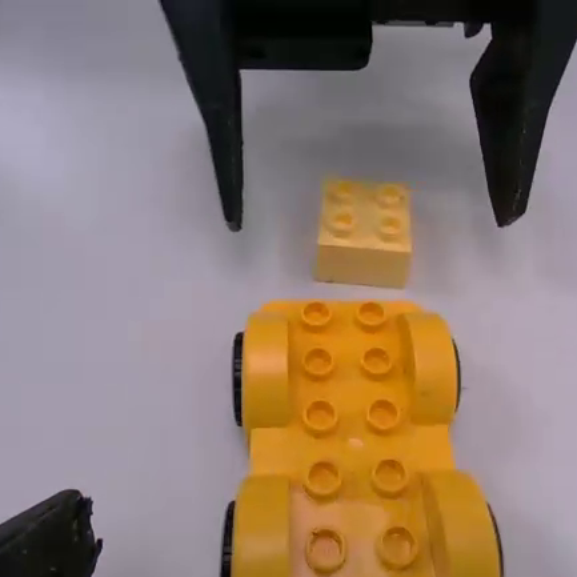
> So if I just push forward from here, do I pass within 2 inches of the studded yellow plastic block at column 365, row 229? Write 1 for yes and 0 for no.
1
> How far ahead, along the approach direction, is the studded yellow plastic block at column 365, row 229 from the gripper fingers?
11 centimetres.
